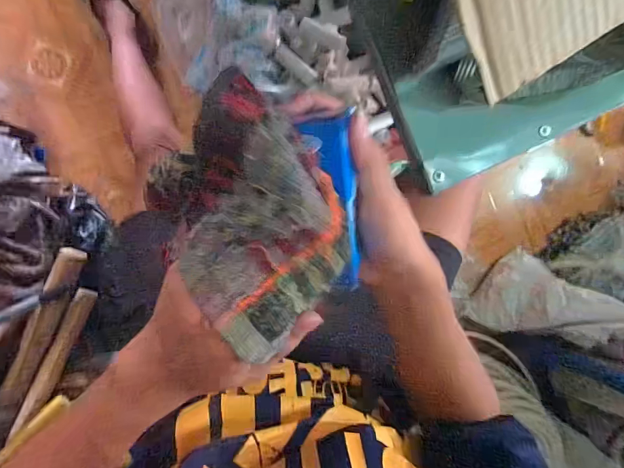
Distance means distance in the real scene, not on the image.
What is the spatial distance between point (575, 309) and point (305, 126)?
1.09m

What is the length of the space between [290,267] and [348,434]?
0.18 m

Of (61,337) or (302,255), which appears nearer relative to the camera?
(302,255)

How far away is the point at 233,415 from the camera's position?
1.177 feet

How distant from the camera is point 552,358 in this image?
105.8cm

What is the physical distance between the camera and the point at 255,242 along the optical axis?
0.20m

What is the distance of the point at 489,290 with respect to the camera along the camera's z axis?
1121 mm

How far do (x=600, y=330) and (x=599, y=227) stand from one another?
41.3cm

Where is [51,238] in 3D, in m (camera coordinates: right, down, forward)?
(-0.516, 0.008, 0.727)

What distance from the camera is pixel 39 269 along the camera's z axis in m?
0.72

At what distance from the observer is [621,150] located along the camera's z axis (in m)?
1.22

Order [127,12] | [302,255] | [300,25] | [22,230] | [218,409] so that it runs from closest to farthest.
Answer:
[302,255] → [218,409] → [300,25] → [22,230] → [127,12]

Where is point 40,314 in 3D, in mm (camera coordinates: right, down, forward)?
(-536, 159, 724)

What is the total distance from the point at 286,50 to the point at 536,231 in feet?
3.19

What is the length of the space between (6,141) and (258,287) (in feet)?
2.50

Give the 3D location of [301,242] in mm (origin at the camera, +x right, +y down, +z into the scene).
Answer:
(-6, 4, 197)

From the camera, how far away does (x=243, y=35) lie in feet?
1.84

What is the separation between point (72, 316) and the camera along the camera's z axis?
2.596 ft

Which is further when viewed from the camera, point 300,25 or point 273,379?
point 300,25

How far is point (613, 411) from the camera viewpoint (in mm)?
946

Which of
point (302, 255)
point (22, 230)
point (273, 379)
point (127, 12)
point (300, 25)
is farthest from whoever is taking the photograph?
point (127, 12)

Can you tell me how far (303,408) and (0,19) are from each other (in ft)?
3.64
